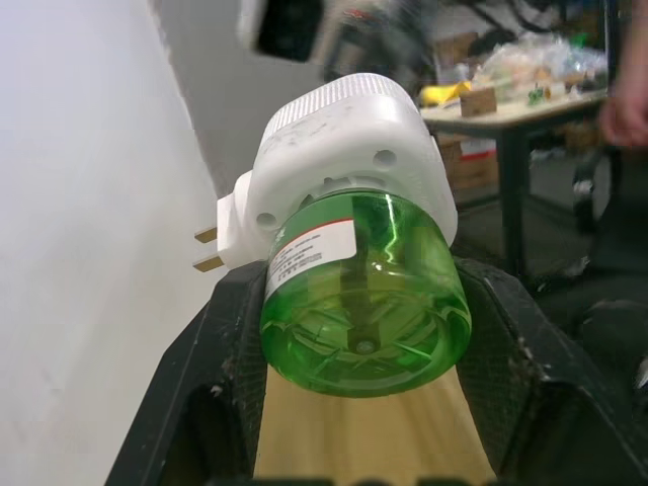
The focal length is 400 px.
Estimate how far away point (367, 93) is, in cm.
9.9
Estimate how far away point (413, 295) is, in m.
0.07
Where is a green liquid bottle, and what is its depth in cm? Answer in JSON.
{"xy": [366, 318], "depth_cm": 7.2}
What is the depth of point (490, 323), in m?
0.07
